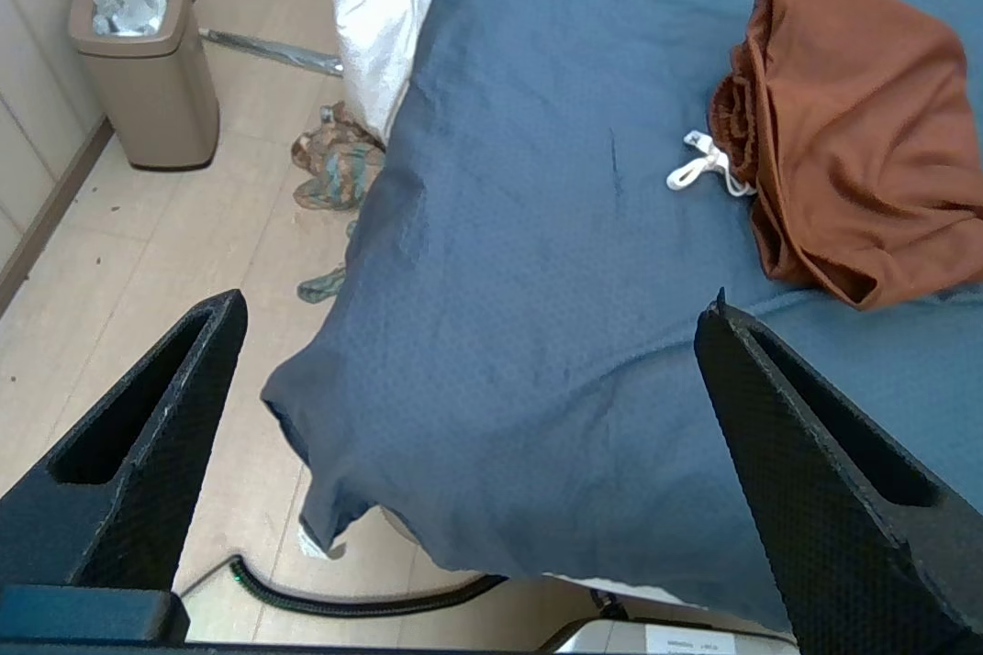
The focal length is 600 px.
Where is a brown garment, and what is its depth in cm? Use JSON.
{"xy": [854, 150], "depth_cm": 45.2}
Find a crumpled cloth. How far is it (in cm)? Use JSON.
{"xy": [335, 164], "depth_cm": 101.2}
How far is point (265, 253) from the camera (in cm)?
99.7
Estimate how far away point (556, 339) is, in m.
0.407
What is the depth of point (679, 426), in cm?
40.4
